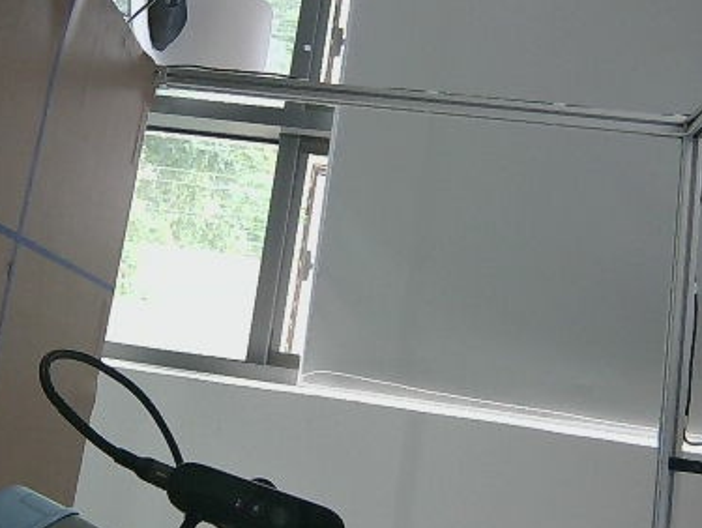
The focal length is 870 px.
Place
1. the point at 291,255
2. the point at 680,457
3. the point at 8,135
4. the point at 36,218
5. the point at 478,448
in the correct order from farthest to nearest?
the point at 291,255
the point at 478,448
the point at 680,457
the point at 36,218
the point at 8,135

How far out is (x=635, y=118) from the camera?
56.82 inches

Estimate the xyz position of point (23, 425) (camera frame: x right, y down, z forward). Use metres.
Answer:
(-0.441, 0.219, 1.142)

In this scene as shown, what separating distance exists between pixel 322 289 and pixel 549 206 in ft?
2.348

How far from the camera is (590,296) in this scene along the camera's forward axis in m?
2.584

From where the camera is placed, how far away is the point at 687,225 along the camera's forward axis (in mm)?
1415

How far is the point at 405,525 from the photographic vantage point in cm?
247.5

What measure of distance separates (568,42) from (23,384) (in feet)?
7.017

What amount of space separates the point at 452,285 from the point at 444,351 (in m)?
0.196

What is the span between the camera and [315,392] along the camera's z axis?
2585mm

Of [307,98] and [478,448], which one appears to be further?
[478,448]

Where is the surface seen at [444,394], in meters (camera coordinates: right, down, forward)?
(0.272, 0.381, 2.566)

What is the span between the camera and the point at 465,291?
8.565 feet

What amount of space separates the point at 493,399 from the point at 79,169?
5.407ft

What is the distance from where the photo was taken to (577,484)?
246.7 cm

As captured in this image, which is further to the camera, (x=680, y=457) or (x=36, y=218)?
(x=680, y=457)

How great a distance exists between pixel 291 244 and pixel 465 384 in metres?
0.747

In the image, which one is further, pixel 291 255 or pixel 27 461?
pixel 291 255

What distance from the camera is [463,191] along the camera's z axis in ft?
8.712

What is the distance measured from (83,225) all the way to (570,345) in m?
1.686

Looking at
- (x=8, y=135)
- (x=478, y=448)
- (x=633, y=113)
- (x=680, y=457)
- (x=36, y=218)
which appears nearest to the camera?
(x=8, y=135)

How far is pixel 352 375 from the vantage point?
260.0 cm

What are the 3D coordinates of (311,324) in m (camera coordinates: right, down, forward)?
(-0.120, 0.185, 2.633)
